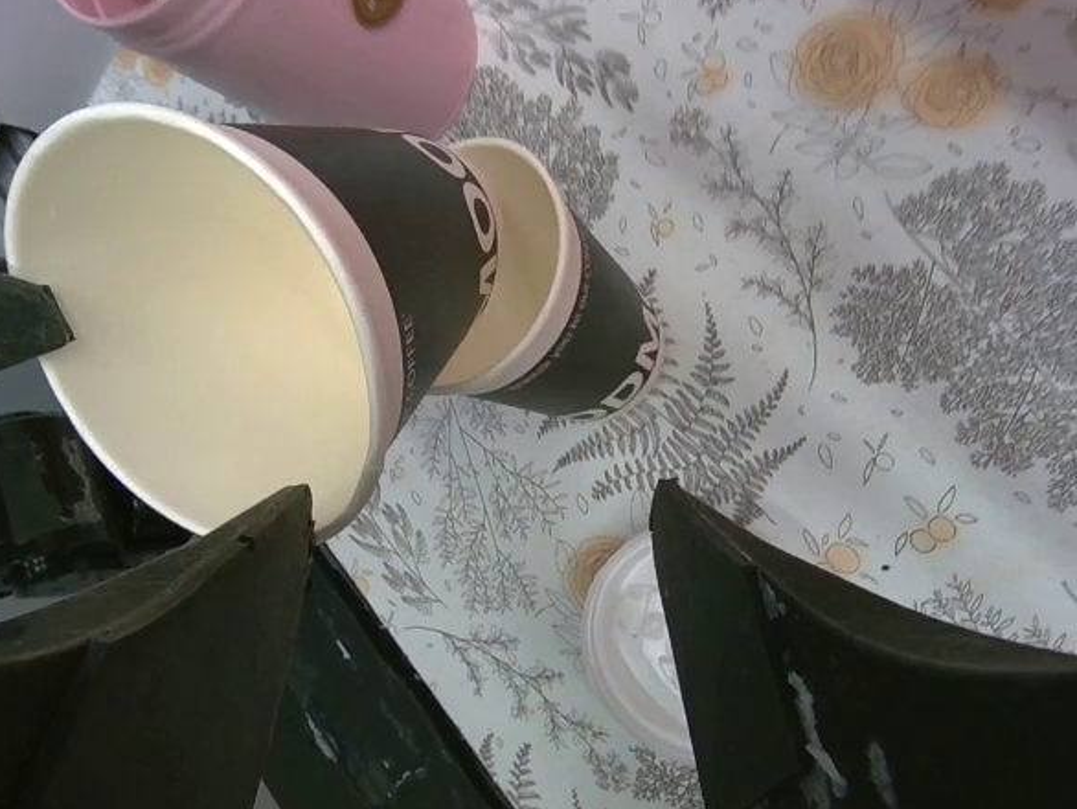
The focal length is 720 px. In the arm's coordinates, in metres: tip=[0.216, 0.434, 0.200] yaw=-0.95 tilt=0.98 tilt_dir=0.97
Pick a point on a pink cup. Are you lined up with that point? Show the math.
Pink cup: pixel (269, 26)
Spot straight below the gripper: (680, 466)
Gap right in the picture ≈ -0.122 m
Gap up in the picture ≈ 0.162 m
Picture right, in the arm's axes = (cos(yaw), sin(yaw)) = (cos(-0.95), sin(-0.95)) = (0.582, -0.813)
Picture up, in the arm's axes = (-sin(yaw), cos(yaw)) = (0.813, 0.582)
Move = gap right × picture right + gap up × picture up = -0.122 × (0.582, -0.813) + 0.162 × (0.813, 0.582) = (0.061, 0.193) m
Target = tip + move = (0.216, 0.434) + (0.061, 0.193) = (0.277, 0.627) m
Length of the move = √(0.061² + 0.193²) = 0.202 m
Lined up (within 0.02 m)? 0.202 ≥ 0.02, so no
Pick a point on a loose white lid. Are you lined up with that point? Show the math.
Loose white lid: pixel (636, 633)
Spot straight below the gripper: (680, 466)
Gap right in the picture ≈ -0.013 m
Gap up in the picture ≈ -0.068 m
Picture right, in the arm's axes = (cos(yaw), sin(yaw)) = (cos(-0.95), sin(-0.95)) = (0.582, -0.813)
Picture up, in the arm's axes = (-sin(yaw), cos(yaw)) = (0.813, 0.582)
Move = gap right × picture right + gap up × picture up = -0.013 × (0.582, -0.813) + (-0.068) × (0.813, 0.582) = (-0.063, -0.029) m
Target = tip + move = (0.216, 0.434) + (-0.063, -0.029) = (0.153, 0.405) m
Length of the move = √((-0.063)² + (-0.029)²) = 0.069 m
Lined up (within 0.02 m)? 0.069 ≥ 0.02, so no
